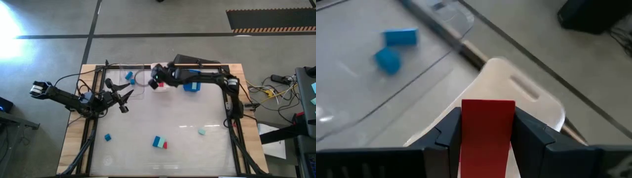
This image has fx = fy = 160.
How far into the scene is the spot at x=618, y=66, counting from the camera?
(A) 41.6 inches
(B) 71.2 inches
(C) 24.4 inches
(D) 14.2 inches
B
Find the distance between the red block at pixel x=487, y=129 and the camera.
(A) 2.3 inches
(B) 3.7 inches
B
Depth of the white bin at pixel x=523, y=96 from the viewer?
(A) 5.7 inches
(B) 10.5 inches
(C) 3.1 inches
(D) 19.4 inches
B
